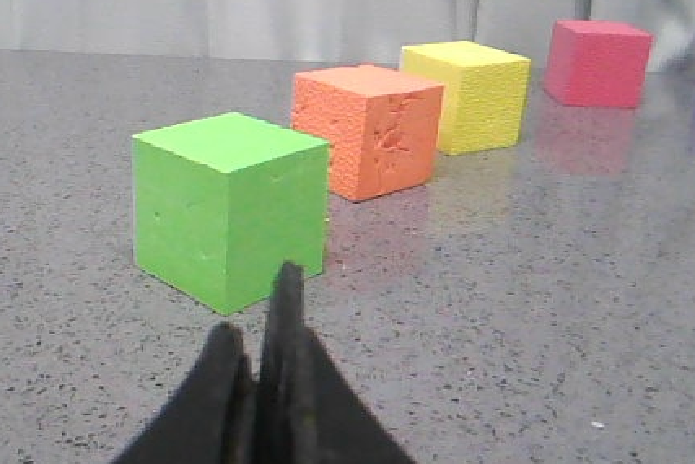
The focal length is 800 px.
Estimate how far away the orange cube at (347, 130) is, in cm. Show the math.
Actual size ≈ 8.1 cm
Opposite edges: (294, 126), (435, 139)
Size in pixels = √((435 − 294)² + (139 − 126)²) = 142 px
Distance = focal length × actual size / size in pixels = 800 × 8.1 / 142 = 45.6 cm
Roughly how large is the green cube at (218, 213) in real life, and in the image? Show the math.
Actual size ≈ 8.2 cm
Opposite edges: (135, 213), (326, 213)
Size in pixels = 326 − 135 = 191 px
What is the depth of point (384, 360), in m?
0.294
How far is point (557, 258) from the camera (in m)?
0.382
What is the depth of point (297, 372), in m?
0.101
